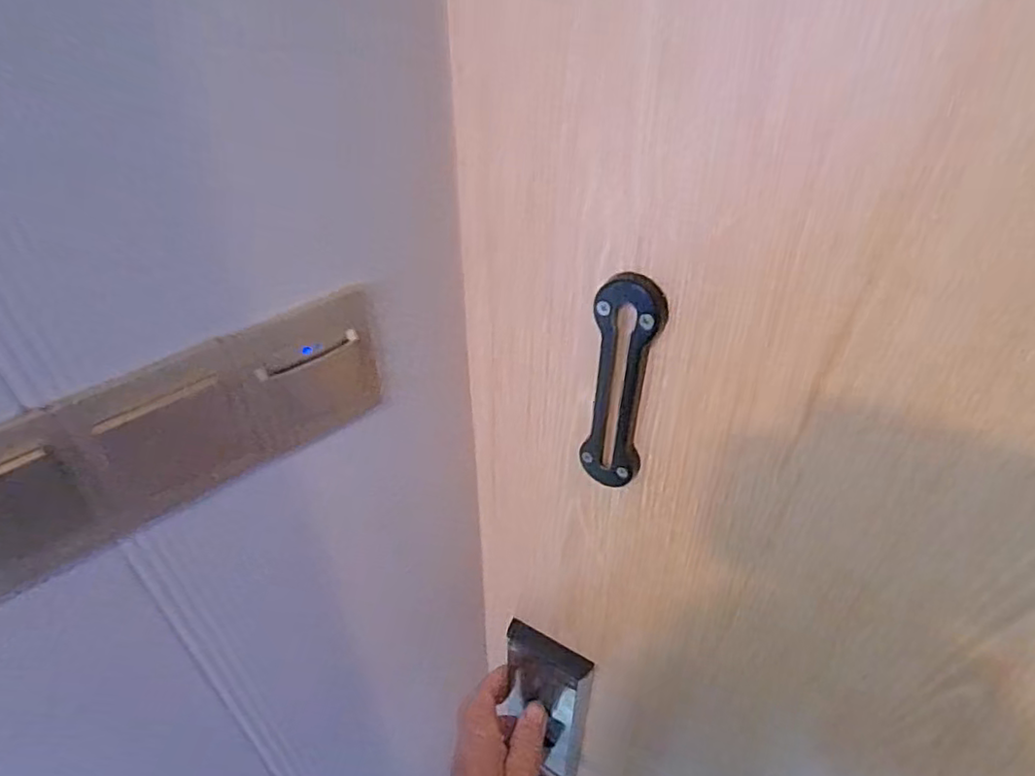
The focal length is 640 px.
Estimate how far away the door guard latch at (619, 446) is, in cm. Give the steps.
Edge pixels: (639, 274), (599, 484)
Physical span ≈ 11.0 cm
Span in the image = √((639 - 599)² + (484 - 274)²) = 214 px
Depth = focal length × physical span / span in the image = 640 × 11.0 / 214 = 32.9 cm
